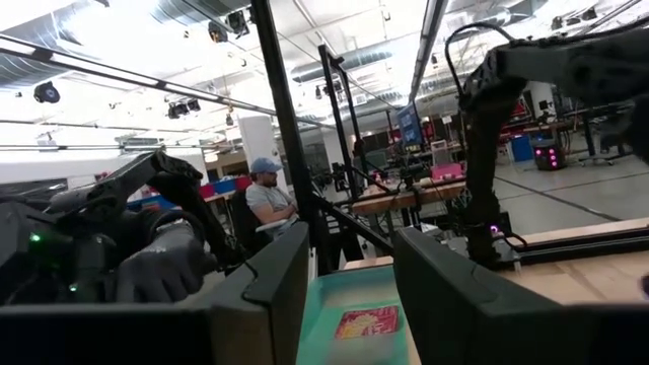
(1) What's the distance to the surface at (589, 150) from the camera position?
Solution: Roughly 5655 millimetres.
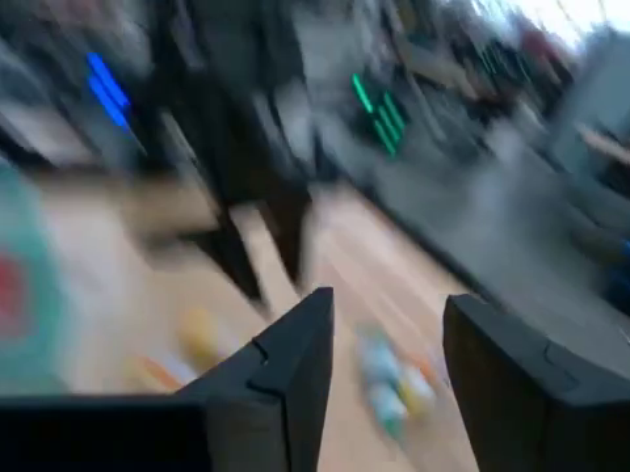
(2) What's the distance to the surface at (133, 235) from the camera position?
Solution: Roughly 557 millimetres.
